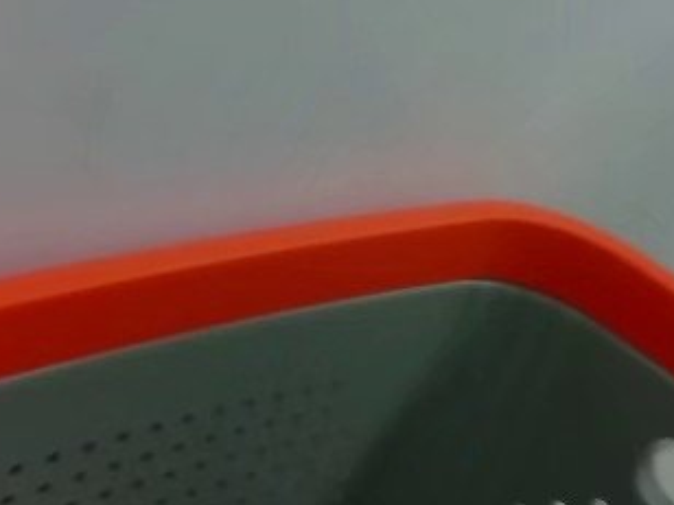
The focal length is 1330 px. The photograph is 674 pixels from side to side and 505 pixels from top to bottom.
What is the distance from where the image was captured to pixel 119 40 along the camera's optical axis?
284mm

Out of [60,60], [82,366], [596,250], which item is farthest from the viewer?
[596,250]

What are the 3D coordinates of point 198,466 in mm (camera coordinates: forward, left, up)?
(371, 38, -59)

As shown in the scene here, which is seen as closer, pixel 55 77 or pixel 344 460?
pixel 55 77

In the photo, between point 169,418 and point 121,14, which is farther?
point 169,418

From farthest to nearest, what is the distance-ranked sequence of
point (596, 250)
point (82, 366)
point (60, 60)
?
point (596, 250)
point (82, 366)
point (60, 60)

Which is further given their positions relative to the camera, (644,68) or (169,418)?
(644,68)

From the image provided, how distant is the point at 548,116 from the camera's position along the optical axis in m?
0.407

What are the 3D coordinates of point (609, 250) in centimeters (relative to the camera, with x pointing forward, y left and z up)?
(39.2, -8.0, 0.1)

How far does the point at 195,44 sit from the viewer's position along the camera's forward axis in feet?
0.977

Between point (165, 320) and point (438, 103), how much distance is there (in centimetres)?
10.0

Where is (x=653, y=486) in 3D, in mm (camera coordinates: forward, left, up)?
(402, -93, -69)

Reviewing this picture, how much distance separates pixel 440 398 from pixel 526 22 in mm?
123

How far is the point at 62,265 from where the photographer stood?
0.315 meters

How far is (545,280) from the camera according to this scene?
40.1 centimetres

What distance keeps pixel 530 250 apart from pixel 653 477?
3.00 inches

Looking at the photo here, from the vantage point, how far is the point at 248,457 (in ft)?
1.261

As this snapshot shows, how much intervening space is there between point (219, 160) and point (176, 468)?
91mm

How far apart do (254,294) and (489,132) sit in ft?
0.309

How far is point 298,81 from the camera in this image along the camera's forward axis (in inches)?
12.86

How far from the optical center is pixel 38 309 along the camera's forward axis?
29.7cm

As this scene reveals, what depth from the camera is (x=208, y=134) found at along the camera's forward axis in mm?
318

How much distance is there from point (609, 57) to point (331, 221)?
4.37 inches
